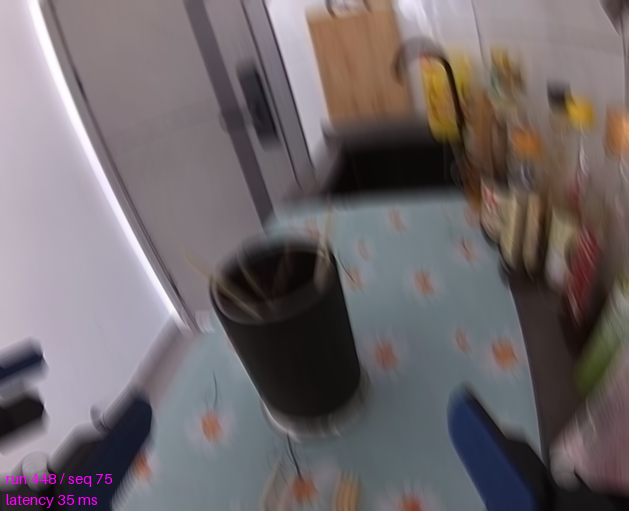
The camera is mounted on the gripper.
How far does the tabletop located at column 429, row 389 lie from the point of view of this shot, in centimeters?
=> About 34.8 cm.
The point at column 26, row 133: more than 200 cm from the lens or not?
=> No.
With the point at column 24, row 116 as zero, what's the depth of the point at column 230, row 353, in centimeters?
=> About -59.8 cm.
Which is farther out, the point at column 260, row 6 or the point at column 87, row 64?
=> The point at column 87, row 64.
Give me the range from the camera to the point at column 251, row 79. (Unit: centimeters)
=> About 110.7 cm.
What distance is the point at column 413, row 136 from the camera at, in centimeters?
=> About 102.7 cm.
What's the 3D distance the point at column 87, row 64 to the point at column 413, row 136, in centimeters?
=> About 129.1 cm.
